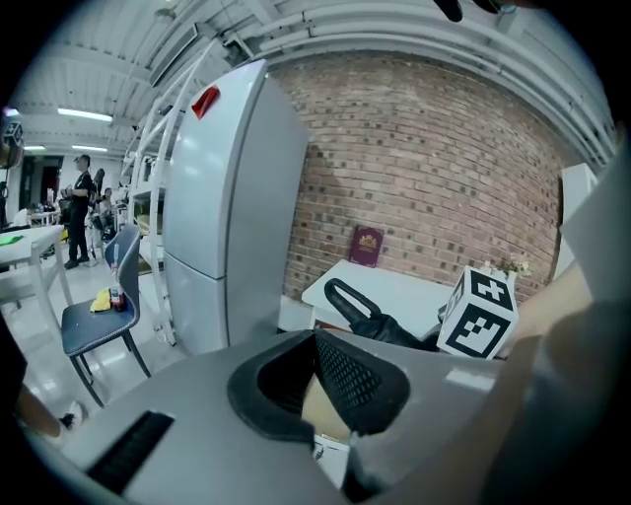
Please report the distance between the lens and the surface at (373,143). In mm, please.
Approx. 767 mm.
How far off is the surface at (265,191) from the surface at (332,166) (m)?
Approx. 0.509 m.
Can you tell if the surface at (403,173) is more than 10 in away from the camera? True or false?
True.
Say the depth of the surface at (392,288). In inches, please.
Approx. 22.8 in.
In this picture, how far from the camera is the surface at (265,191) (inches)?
Approx. 24.2 in.
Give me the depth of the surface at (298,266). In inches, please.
Approx. 41.1 in.
